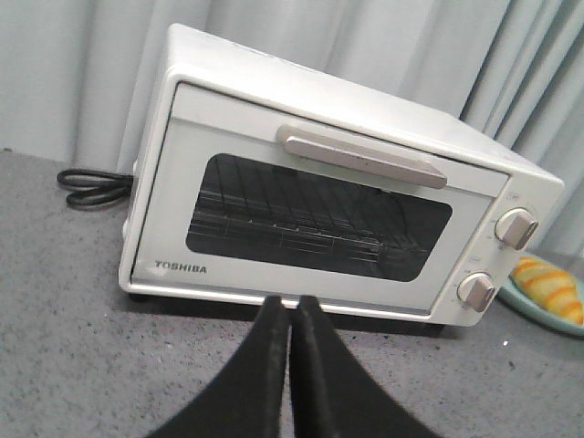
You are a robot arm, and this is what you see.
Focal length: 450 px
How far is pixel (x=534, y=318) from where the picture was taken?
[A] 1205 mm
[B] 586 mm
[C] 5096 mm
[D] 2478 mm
B
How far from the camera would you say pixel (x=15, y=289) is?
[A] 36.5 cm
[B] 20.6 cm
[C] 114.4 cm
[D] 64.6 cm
A
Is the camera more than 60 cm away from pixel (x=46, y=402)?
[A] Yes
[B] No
B
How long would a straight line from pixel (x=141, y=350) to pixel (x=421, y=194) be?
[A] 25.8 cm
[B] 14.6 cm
A
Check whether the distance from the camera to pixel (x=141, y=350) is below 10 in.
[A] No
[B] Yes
A
